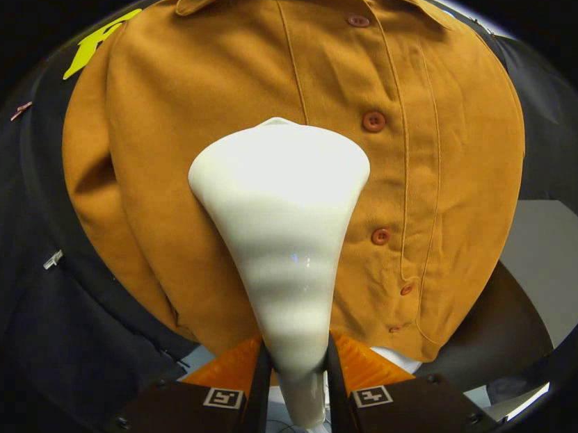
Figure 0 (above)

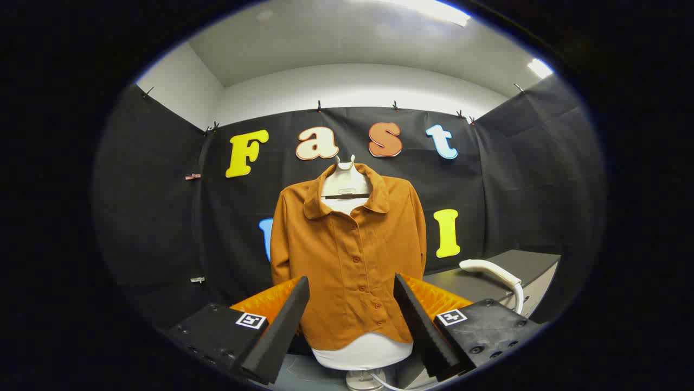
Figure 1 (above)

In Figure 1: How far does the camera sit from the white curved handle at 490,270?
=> 0.377 metres
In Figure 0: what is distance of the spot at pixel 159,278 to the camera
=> 0.160 metres
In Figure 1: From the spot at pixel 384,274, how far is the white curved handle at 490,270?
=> 0.345 metres
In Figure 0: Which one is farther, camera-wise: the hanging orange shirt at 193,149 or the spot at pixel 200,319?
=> the spot at pixel 200,319
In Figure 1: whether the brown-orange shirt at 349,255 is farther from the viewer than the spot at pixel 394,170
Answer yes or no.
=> no
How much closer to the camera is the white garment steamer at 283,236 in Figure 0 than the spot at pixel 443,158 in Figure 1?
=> 0.875 metres
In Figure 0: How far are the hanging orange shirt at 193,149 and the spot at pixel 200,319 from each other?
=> 0.169 metres
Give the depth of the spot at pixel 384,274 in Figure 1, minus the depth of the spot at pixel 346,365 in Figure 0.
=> 0.346 metres
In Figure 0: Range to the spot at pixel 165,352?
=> 0.926 metres
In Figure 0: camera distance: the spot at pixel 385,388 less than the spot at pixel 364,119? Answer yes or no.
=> yes
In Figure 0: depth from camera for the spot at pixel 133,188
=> 0.123 metres
